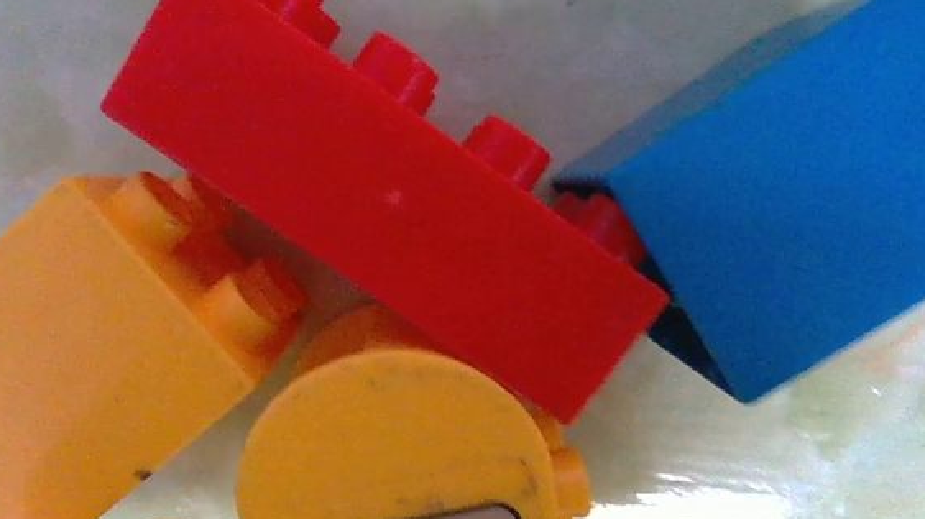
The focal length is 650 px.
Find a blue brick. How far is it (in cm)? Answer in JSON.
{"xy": [797, 201], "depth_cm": 6.9}
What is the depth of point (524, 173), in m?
0.073
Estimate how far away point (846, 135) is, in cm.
6.7
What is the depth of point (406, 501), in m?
0.077
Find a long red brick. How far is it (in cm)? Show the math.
Location: (370, 201)
Edges: (155, 9), (633, 340)
Span in the image = sqrt((633 - 155)**2 + (340 - 9)**2) = 581 px
Real span ~ 6.3 cm
Depth = focal length * real span / span in the image = 650 * 6.3 / 581 = 7.0 cm
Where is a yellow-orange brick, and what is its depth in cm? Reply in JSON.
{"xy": [50, 373], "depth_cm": 7.5}
